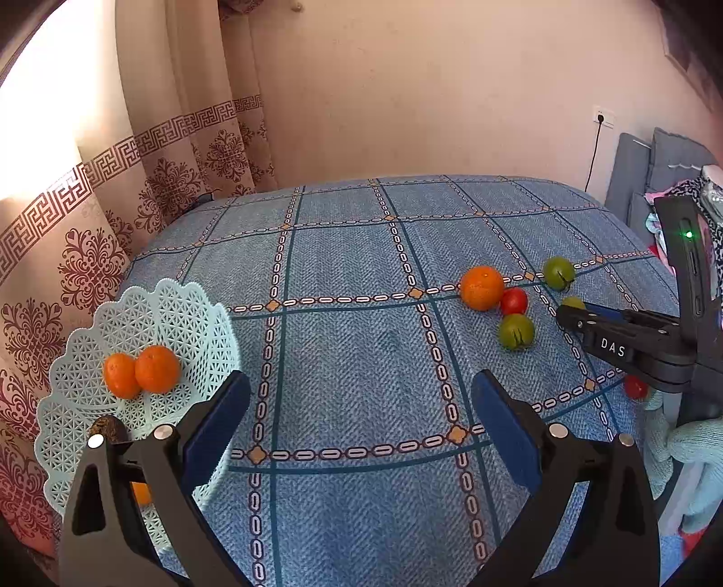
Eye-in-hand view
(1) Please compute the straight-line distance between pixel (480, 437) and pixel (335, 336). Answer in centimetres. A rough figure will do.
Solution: 13 centimetres.
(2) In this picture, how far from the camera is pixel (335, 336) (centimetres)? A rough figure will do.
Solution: 21 centimetres.
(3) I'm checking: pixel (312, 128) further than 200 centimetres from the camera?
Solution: No.
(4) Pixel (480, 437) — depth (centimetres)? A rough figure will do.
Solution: 15 centimetres.
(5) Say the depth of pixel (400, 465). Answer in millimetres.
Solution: 143 millimetres.
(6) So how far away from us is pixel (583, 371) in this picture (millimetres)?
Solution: 166 millimetres.
